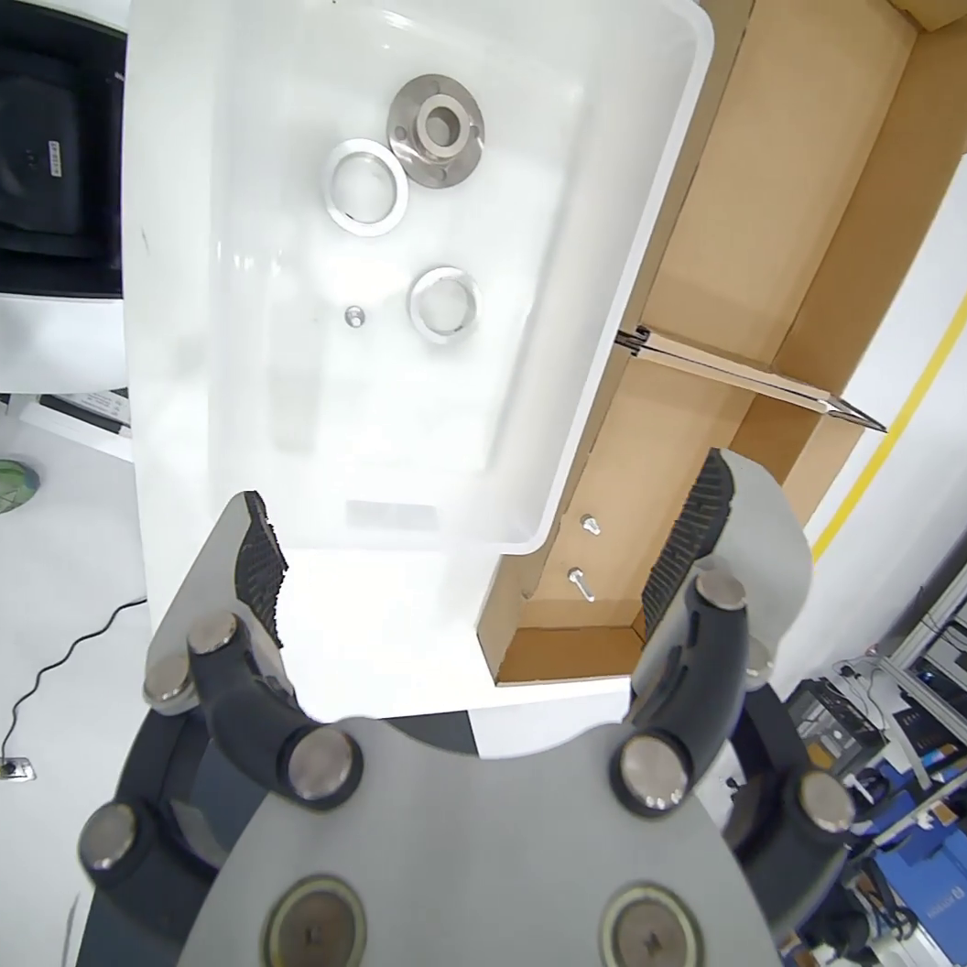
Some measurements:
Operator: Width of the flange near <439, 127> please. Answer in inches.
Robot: 2.1 in
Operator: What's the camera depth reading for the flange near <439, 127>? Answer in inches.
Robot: 9.6 in
